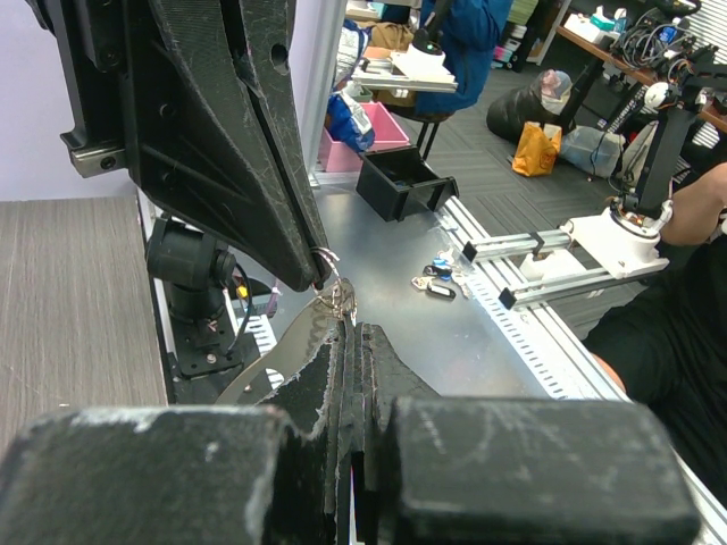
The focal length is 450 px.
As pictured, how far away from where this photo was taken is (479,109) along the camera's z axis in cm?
362.3

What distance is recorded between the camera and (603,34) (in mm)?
2431

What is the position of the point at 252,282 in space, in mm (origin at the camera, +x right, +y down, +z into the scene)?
(-158, 10, 632)

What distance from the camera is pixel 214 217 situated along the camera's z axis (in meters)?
0.18

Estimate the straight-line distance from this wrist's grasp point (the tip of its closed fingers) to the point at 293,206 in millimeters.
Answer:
49

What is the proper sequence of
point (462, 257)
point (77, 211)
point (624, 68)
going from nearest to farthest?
point (77, 211) → point (462, 257) → point (624, 68)

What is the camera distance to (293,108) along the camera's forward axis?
0.16m

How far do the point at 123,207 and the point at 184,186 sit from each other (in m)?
0.59

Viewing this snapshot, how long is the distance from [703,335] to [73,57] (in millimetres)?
934

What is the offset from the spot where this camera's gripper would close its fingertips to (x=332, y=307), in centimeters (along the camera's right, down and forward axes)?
(-0.8, -0.7, 1.0)

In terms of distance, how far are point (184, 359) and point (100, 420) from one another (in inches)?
20.67

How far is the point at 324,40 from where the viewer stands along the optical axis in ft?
2.28

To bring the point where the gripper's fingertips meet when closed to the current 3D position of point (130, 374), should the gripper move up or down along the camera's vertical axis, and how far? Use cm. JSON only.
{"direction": "down", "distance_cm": 9.3}

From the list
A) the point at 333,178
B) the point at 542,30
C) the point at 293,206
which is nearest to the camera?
the point at 293,206

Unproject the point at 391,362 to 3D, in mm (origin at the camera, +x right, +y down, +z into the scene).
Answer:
(6, 20, 100)

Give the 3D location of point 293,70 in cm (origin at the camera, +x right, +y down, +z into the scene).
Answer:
(-11.8, -33.8, 73.5)

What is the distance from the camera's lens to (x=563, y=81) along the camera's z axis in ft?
9.69

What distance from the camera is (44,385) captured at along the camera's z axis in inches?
18.26

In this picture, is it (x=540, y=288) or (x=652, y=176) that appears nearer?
(x=540, y=288)

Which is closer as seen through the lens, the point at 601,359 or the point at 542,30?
the point at 601,359

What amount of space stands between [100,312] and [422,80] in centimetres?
108.5

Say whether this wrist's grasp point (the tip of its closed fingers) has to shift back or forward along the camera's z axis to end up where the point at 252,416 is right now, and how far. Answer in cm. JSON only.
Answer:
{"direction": "back", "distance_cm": 11.6}

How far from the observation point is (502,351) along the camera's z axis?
2.143 ft

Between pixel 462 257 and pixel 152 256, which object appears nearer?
pixel 152 256

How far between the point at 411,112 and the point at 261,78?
4.984ft

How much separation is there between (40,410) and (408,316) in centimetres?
45.2

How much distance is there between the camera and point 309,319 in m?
0.16
